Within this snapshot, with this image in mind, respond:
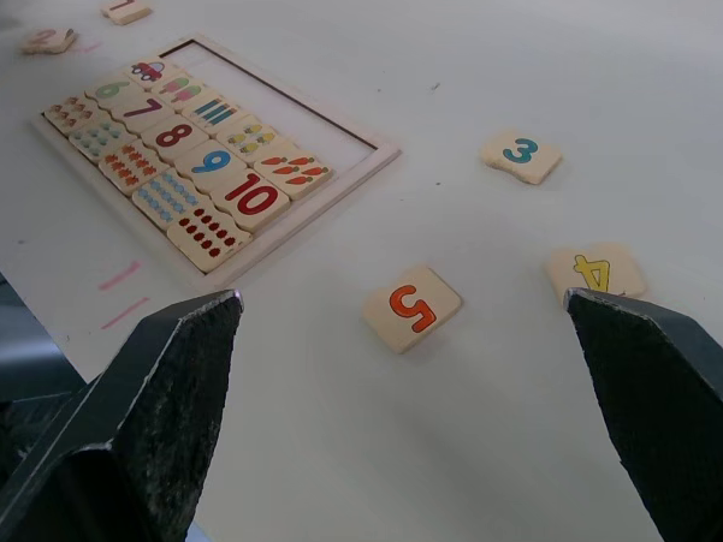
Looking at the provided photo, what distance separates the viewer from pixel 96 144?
0.873ft

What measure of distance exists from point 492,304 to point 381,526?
96mm

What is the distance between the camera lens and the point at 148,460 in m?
0.061

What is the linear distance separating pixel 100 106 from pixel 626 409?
32.0 centimetres

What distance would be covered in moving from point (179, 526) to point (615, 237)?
0.686 feet

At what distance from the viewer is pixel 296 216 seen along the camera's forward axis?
229mm

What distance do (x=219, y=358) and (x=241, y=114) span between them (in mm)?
220

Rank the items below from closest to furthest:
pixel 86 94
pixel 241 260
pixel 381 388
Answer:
pixel 381 388 → pixel 241 260 → pixel 86 94

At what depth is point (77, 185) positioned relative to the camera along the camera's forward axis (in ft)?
0.829

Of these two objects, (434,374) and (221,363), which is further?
(434,374)

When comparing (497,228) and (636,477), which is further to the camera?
(497,228)

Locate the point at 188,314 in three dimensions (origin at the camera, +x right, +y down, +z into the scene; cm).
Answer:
(-2.9, 0.7, 7.8)

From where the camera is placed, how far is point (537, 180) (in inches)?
9.18

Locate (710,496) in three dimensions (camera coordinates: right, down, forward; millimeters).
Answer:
(48, 31, 63)

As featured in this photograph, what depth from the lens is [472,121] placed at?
265 mm

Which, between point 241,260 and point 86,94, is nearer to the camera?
point 241,260

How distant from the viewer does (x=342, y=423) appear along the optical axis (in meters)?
0.171

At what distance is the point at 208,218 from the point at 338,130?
90 millimetres

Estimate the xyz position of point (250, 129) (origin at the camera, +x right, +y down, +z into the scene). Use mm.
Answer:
(-63, -81, 267)

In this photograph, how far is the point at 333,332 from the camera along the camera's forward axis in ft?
0.633

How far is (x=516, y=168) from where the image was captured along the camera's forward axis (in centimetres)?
23.8

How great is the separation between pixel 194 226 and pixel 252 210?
0.029 metres

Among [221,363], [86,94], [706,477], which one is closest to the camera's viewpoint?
[706,477]
